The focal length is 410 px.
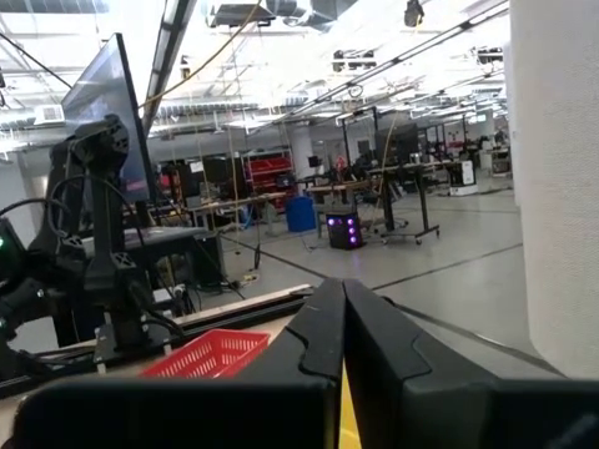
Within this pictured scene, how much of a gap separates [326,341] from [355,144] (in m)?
5.406

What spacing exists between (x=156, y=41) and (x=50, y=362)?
350.6 centimetres

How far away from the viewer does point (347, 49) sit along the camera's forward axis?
4.852 m

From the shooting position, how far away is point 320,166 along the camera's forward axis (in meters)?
5.358

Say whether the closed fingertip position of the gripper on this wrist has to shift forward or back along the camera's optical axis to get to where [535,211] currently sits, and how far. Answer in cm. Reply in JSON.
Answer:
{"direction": "forward", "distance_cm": 8.7}

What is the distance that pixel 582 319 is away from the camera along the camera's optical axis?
172 mm

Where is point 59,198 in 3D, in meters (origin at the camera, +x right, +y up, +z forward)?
(-0.363, 0.039, 0.613)

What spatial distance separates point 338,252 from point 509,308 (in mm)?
2609

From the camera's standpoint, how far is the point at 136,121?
3.499ft

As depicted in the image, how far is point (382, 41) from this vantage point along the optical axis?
472.7 cm

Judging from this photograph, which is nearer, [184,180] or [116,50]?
[116,50]

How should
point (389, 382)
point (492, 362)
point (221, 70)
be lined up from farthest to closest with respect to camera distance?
point (221, 70), point (492, 362), point (389, 382)

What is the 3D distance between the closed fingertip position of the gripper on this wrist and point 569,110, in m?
0.131

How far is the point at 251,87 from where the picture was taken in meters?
4.939

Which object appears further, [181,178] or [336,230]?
[336,230]

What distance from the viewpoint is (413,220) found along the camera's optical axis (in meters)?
5.951

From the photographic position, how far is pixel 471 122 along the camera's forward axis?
17.453 feet

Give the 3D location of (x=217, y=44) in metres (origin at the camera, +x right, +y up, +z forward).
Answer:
(-0.876, 1.933, 4.358)

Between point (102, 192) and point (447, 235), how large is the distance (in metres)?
5.084

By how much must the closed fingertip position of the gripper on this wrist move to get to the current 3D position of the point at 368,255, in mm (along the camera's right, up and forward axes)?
(837, -356, 4864)

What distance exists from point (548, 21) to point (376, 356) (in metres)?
0.170

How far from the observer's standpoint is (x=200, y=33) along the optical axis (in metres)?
4.060

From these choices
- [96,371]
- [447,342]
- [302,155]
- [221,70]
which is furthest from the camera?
[302,155]

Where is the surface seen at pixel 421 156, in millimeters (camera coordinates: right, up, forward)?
(1563, 873, 5202)

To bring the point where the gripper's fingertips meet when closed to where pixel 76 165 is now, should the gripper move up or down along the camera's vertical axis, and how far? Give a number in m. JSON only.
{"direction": "up", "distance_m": 0.112}

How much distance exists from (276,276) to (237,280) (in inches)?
16.82

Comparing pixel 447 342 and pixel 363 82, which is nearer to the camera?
pixel 447 342
